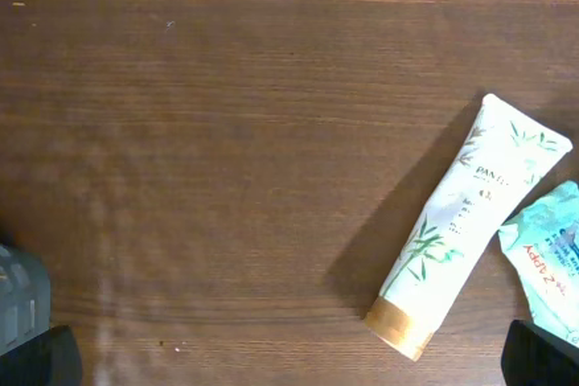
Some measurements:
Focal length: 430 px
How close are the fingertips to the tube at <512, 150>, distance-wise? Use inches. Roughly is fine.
12in away.
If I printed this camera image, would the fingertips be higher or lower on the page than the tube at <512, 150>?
The fingertips are lower in the camera image.
